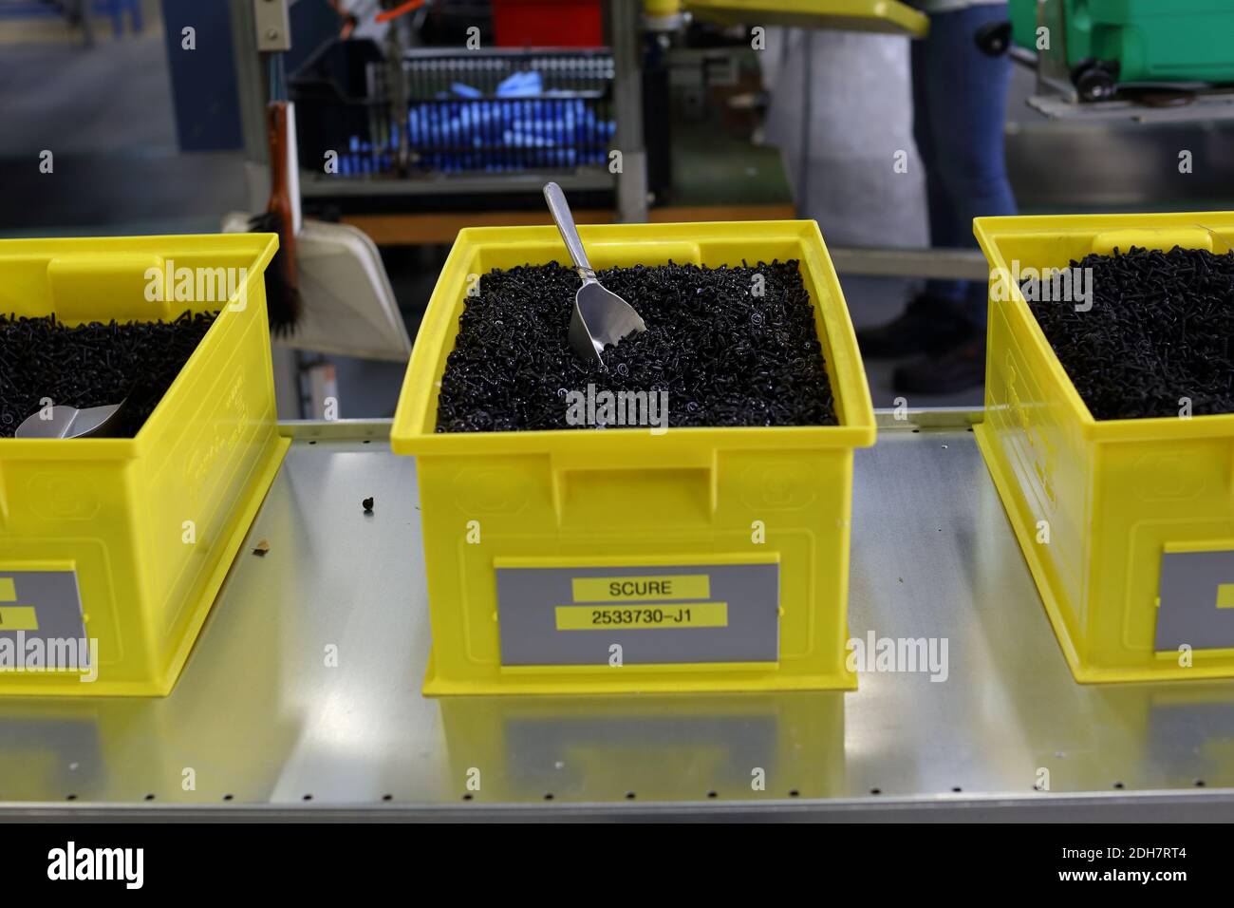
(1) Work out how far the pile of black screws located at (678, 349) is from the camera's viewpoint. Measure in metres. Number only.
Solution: 1.042
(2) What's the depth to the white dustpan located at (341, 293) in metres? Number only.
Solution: 1.608
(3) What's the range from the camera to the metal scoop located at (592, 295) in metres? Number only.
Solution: 1.064
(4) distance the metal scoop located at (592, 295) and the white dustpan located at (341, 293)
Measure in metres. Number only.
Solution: 0.582
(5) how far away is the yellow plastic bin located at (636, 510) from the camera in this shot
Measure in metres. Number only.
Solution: 0.957
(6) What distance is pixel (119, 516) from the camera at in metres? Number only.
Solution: 0.952
